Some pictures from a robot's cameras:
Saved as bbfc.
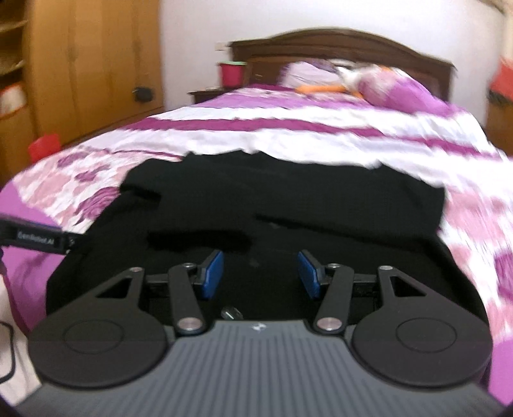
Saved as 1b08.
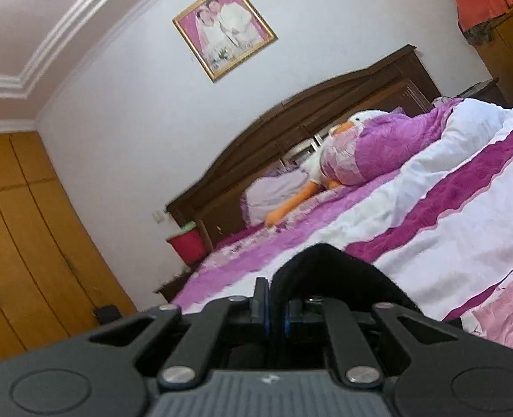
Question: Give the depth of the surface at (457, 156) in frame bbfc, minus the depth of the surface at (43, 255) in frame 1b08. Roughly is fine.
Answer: -1671 mm

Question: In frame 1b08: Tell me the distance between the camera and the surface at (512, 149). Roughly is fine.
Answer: 422 mm

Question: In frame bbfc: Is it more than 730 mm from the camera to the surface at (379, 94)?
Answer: Yes

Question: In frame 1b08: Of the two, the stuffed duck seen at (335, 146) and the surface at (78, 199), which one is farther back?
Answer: The surface at (78, 199)

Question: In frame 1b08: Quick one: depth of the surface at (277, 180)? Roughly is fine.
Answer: 2002 mm

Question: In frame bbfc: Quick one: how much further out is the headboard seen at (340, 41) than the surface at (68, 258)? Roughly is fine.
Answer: 1497 mm

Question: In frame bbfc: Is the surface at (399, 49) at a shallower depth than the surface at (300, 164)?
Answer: No

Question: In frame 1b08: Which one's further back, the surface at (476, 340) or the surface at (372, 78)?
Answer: The surface at (372, 78)

